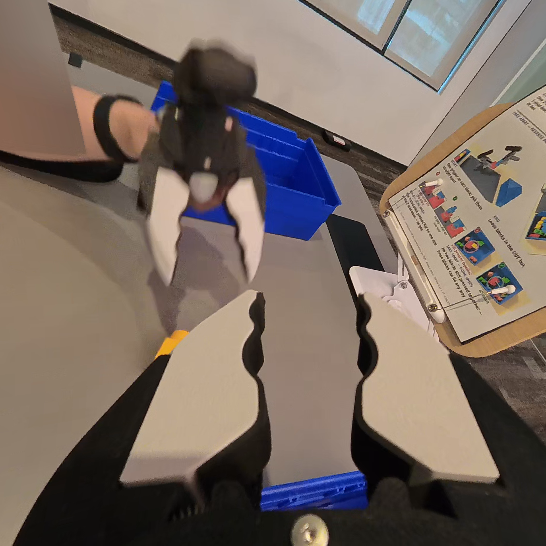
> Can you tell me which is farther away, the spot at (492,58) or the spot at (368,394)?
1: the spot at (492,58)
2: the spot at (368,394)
1
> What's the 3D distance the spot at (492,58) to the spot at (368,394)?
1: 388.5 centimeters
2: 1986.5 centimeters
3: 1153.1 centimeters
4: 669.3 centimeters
1
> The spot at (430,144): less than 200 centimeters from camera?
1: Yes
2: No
2
